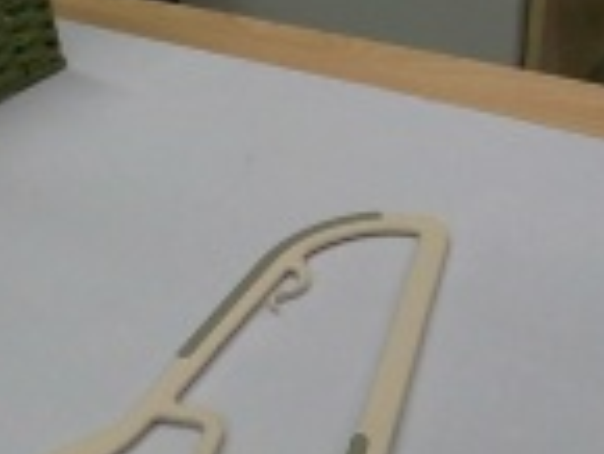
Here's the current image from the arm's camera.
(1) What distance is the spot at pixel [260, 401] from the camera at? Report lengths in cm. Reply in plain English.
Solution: Looking through the camera, the spot at pixel [260, 401] is about 31.2 centimetres away.
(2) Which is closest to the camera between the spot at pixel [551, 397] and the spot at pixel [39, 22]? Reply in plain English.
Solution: Of the spot at pixel [39, 22] and the spot at pixel [551, 397], the one nearer the lens is the spot at pixel [551, 397].
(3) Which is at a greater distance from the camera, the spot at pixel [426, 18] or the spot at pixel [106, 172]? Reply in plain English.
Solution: Of the spot at pixel [426, 18] and the spot at pixel [106, 172], the camera is farther from the spot at pixel [426, 18].
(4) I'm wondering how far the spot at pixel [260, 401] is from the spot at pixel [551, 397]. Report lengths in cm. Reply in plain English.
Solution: The Euclidean distance from the spot at pixel [551, 397] to the spot at pixel [260, 401] measures 9.8 centimetres.
